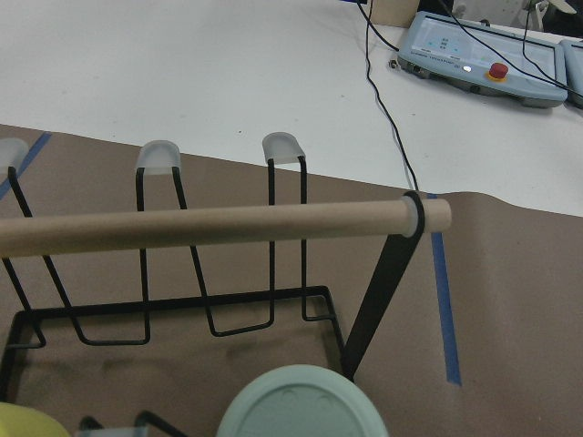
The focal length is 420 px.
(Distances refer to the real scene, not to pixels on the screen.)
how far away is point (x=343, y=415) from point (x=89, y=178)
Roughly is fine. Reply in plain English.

roughly 35 cm

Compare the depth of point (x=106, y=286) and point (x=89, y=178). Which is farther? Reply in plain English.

Point (x=89, y=178).

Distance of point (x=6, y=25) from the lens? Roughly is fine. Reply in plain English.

Roughly 78 cm.

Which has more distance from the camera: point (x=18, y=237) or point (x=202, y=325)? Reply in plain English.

Looks like point (x=202, y=325).

